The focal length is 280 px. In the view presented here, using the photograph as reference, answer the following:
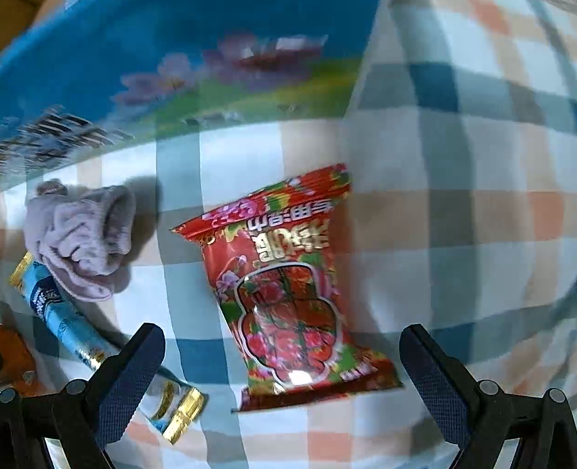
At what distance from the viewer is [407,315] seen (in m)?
0.133

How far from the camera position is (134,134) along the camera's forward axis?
4.68 inches

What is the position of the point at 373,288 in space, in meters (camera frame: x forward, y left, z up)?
(0.134, -0.042, -0.026)

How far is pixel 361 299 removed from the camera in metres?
0.135

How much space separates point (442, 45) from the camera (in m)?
0.122

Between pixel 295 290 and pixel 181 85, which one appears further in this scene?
pixel 295 290

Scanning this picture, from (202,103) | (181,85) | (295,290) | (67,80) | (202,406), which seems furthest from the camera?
(202,406)

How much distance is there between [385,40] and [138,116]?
0.133 m

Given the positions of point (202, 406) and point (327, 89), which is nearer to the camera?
point (327, 89)

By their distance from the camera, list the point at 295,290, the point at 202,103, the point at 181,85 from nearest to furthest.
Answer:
1. the point at 181,85
2. the point at 202,103
3. the point at 295,290

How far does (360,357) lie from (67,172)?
0.694ft

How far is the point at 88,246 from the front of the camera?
0.397 feet

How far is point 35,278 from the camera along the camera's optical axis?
13.6cm

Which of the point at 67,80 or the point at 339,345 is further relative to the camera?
the point at 339,345

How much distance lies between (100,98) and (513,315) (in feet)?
0.741

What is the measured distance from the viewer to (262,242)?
12.1cm

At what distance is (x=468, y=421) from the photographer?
0.052 metres

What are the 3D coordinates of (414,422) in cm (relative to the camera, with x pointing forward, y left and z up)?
(13.6, -8.0, -11.6)

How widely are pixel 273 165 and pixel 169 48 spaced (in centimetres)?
8.4

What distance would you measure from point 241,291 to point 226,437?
4.34 inches

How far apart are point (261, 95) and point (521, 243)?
0.516 ft

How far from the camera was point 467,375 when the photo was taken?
66 mm

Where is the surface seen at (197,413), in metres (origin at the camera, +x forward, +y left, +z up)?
(0.141, 0.055, -0.108)
